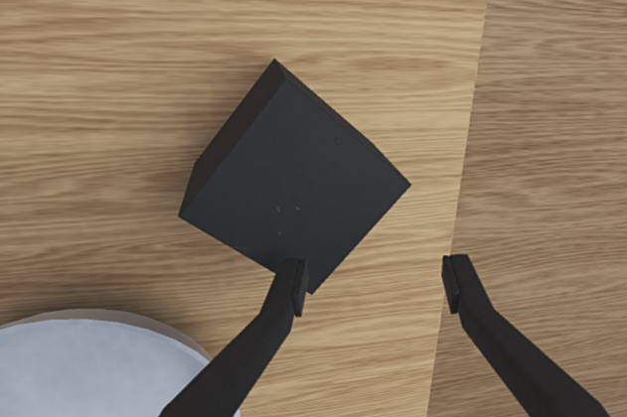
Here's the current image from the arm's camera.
The separation between the fingertips and the cube measures 4.3 cm.
Relative to the jaws, the side-to-side position of the bowl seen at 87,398 is 16.1 cm left.
The forward distance from the fingertips along the gripper's pointing direction to the bowl is 3.5 cm.
For the fingertips to be even with pixel 190,117, the arm must advance 6.7 cm.
